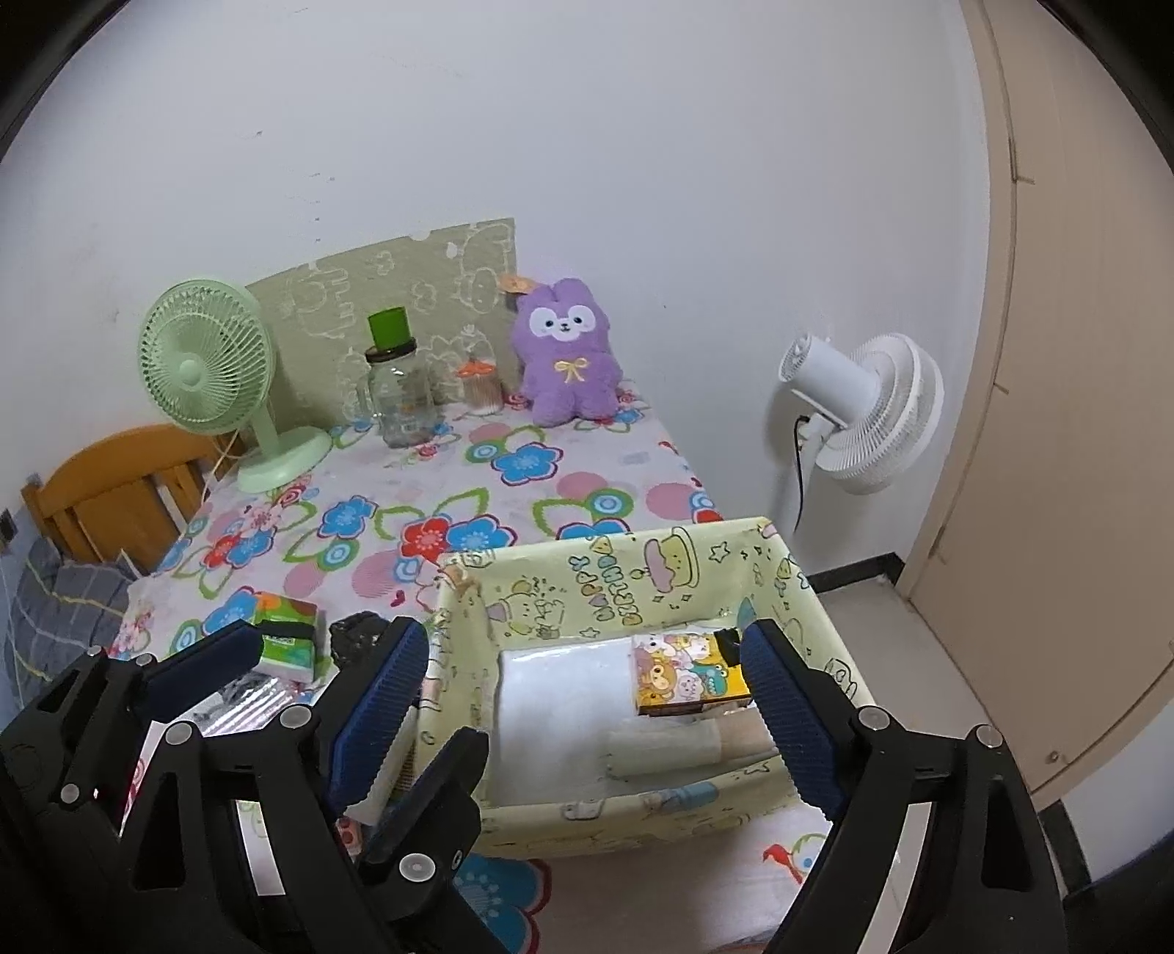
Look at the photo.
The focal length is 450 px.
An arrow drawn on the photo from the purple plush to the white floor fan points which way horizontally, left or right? Right.
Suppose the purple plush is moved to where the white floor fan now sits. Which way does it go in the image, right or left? Right.
